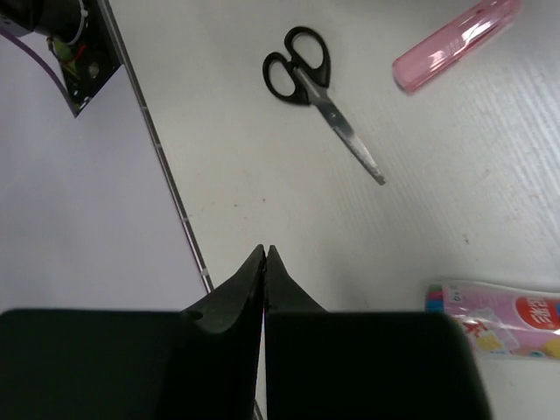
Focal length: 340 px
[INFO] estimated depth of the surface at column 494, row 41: 23 cm.
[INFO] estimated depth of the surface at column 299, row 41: 31 cm.
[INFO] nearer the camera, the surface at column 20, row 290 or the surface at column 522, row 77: The surface at column 522, row 77.
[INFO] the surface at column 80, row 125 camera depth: 49 cm.
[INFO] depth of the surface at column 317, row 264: 31 cm.
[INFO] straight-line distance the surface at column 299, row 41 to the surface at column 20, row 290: 64 cm.
